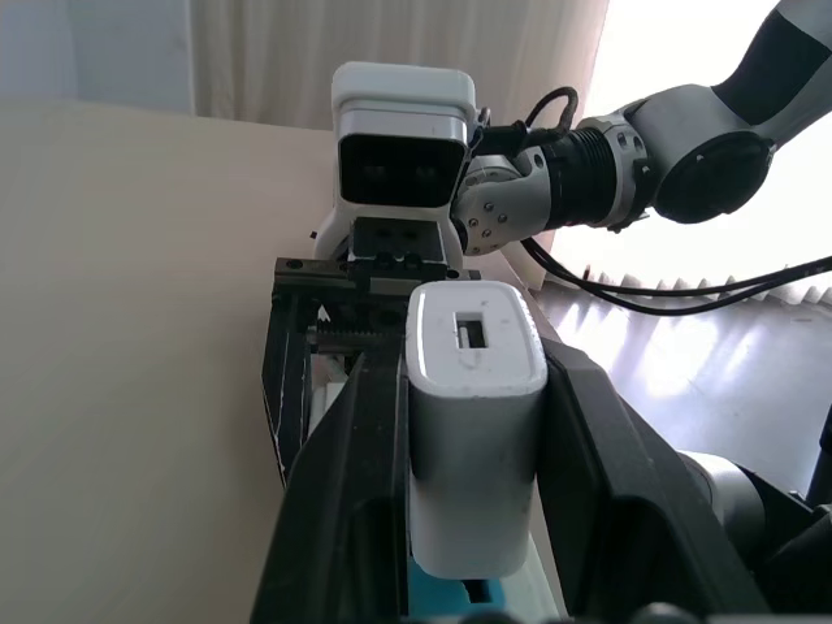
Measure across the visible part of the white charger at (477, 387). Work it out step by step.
True span ≈ 5.7 cm
Edges: (477, 282), (477, 579)
Apparent span = 579 - 282 = 297 px
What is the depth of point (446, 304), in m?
0.10
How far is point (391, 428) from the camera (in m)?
0.07
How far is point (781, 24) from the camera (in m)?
0.25
